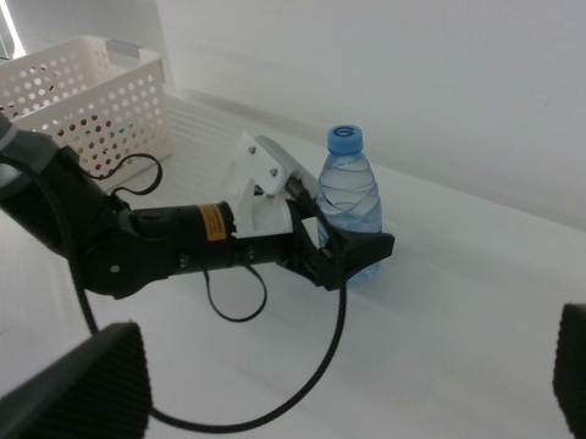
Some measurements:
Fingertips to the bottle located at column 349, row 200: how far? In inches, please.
16.0 in.
